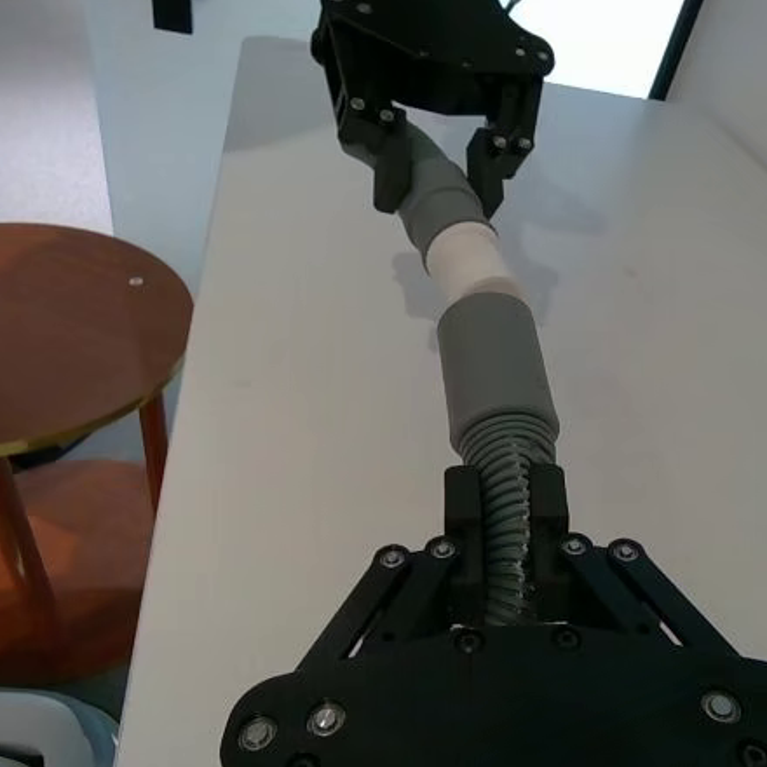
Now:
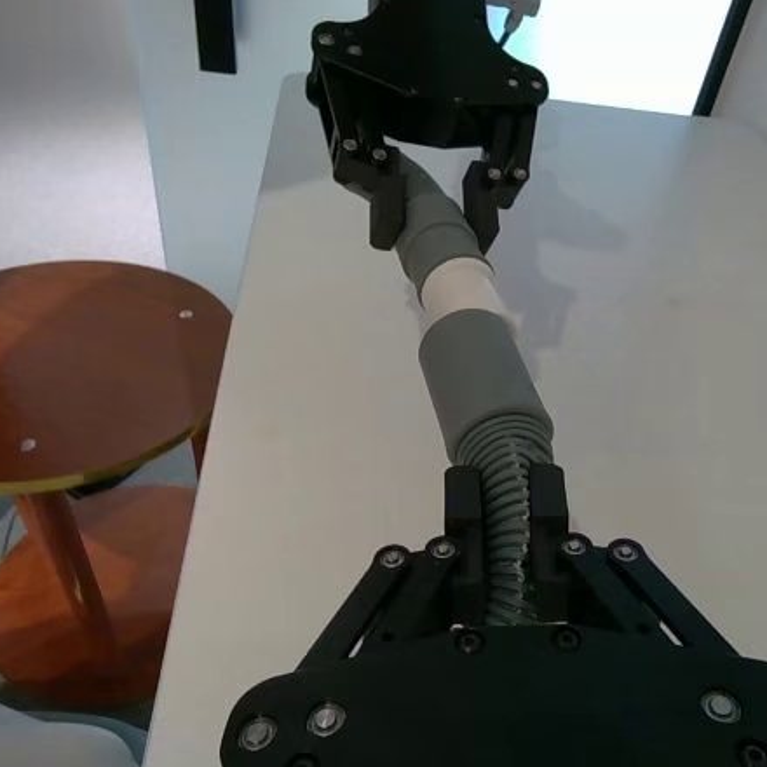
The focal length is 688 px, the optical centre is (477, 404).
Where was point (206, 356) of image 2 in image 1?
[158, 324]
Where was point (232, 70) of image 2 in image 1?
[188, 30]
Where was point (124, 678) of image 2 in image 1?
[67, 654]
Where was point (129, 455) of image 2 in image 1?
[79, 423]
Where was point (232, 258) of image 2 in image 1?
[184, 226]
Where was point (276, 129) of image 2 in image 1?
[238, 92]
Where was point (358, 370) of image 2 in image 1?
[328, 331]
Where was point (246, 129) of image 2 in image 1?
[201, 93]
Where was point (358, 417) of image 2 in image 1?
[329, 376]
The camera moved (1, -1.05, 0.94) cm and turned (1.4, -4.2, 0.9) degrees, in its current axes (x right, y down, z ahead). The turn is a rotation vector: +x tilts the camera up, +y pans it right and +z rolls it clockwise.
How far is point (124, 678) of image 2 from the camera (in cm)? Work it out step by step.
Match in image 1: (67, 654)
Lens distortion: small
Without the rotation = (67, 654) rotated by (-1.4, 4.2, -0.9) degrees = (133, 669)
Disparity in x = 133 - 124 = 9 px, too small to triangulate
Depth by eye ≈ 109.3 cm
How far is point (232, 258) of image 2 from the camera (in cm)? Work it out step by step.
Match in image 1: (184, 226)
Lens distortion: small
Without the rotation = (184, 226) rotated by (-1.4, 4.2, -0.9) degrees = (241, 253)
Disparity in x = 241 - 232 = 9 px, too small to triangulate
Depth by eye ≈ 108.9 cm
